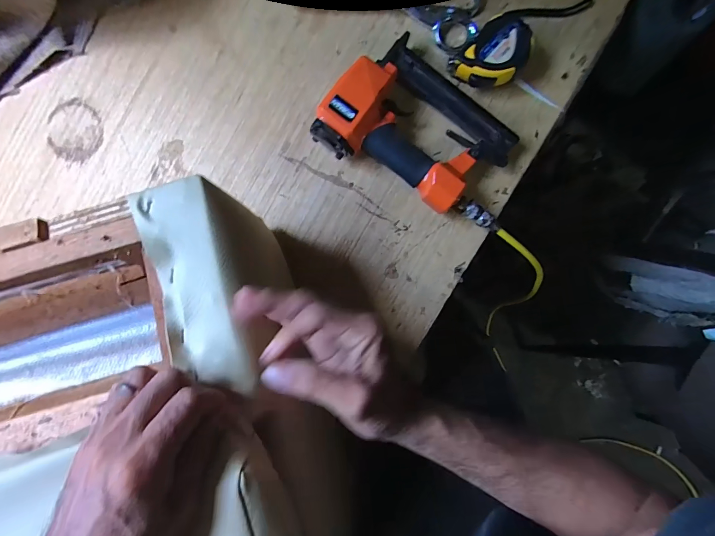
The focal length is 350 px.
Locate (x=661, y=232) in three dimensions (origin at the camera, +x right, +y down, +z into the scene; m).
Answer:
(0.950, -0.110, 1.099)

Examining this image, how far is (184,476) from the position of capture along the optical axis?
21.6 cm

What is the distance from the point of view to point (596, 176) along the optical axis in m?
1.189

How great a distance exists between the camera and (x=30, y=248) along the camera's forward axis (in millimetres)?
300

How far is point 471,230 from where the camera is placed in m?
0.465

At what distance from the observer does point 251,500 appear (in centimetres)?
22.4

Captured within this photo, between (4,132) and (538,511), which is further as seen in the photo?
(4,132)

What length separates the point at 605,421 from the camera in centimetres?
126.6

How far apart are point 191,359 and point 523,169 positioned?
0.437 metres

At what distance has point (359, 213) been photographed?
467 millimetres

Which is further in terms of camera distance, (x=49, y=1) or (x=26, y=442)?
(x=49, y=1)

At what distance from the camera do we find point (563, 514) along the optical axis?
0.927ft

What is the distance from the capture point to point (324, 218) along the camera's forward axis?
1.537ft

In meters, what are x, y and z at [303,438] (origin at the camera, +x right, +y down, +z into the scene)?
(-0.047, 0.148, 0.306)

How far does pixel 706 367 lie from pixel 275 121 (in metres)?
0.823

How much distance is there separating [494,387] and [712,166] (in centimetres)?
104.5

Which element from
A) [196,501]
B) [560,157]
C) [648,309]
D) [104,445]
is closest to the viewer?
[104,445]

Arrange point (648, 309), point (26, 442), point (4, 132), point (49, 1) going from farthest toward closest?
point (648, 309) > point (4, 132) > point (49, 1) > point (26, 442)

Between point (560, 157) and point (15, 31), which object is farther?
point (560, 157)

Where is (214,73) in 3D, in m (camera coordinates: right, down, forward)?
(-0.188, -0.255, 0.460)

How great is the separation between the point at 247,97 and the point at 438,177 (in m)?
0.272

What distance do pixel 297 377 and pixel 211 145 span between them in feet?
1.192

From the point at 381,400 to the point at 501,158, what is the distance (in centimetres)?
34.1
